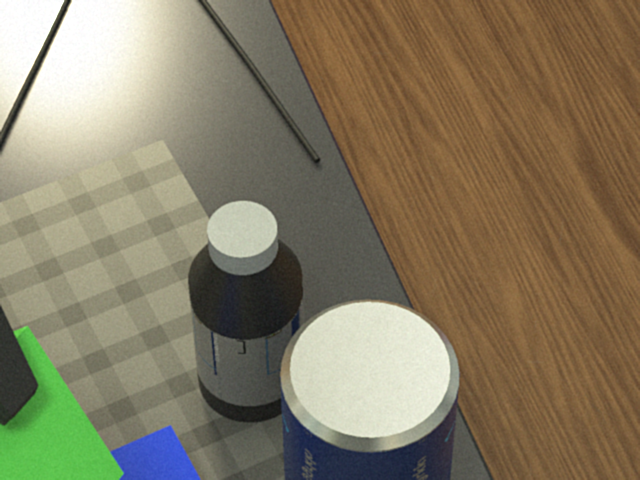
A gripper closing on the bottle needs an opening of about 4.9 cm.
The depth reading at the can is 82.5 cm.
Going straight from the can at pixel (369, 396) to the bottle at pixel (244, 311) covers 8.1 cm.
